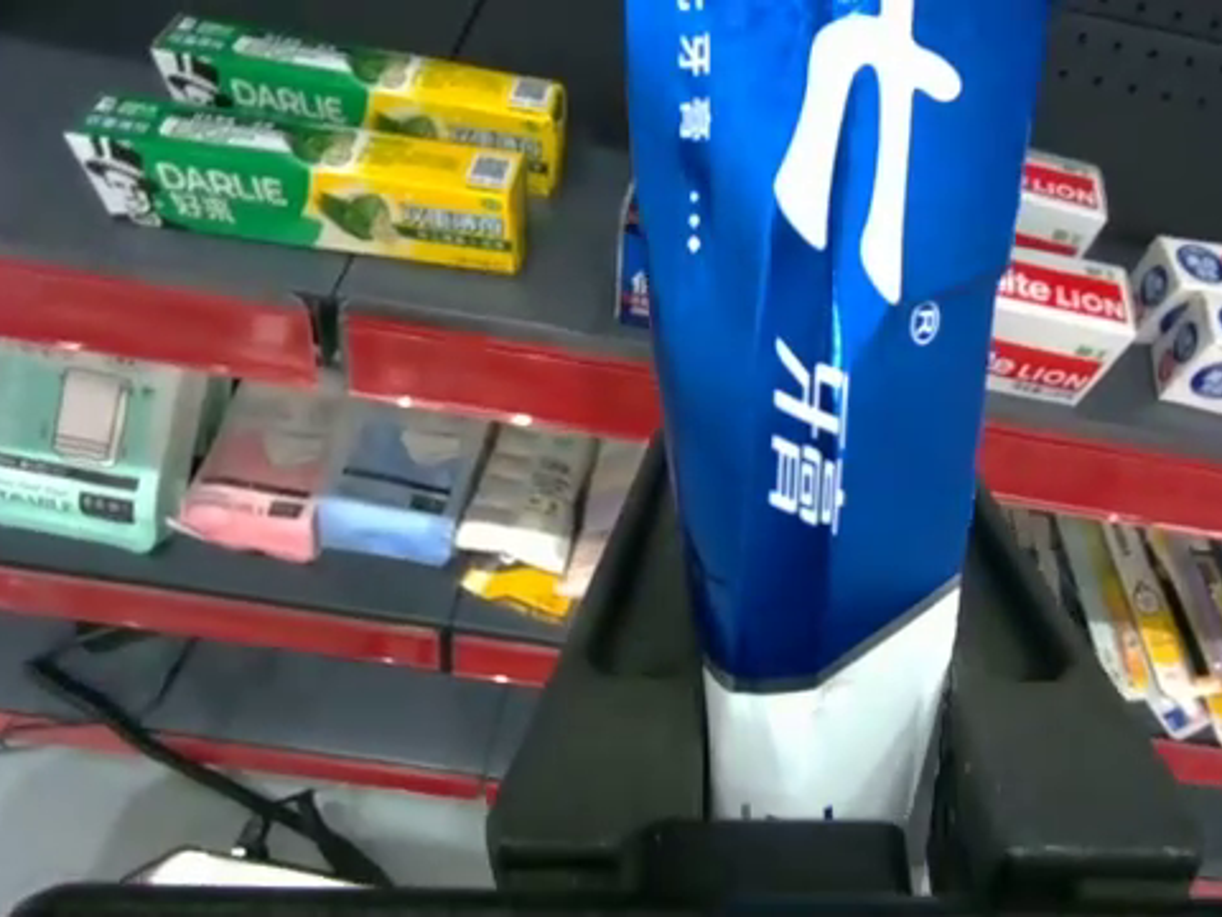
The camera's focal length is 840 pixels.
* **the box near (291, 182) longest dimension:** 19.0 cm
* **the box near (291, 182) physical width:** 5.3 cm
* **the box near (291, 182) distance from viewpoint:** 36.7 cm
